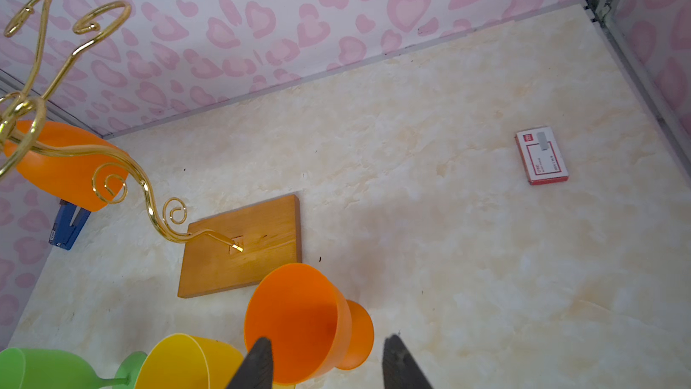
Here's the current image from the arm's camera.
1. Ignoring left-right and up-down, how far ahead of the fingers along the gripper's pointing direction is the small red-and-white box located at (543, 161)?
The small red-and-white box is 276 millimeters ahead.
2. How far is the small red-and-white box displaced sideways from the gripper fingers?
274 millimeters right.
